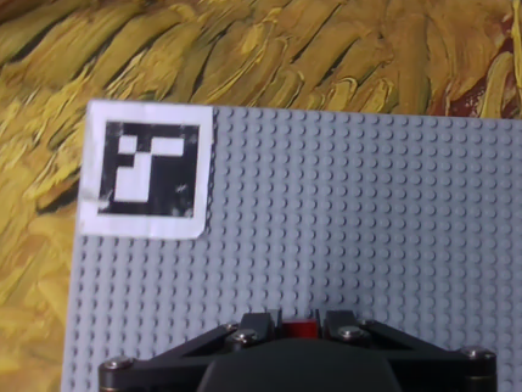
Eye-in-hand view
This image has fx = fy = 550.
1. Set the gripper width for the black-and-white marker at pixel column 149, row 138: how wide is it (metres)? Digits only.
0.07
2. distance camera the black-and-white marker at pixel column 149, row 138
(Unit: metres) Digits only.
0.29
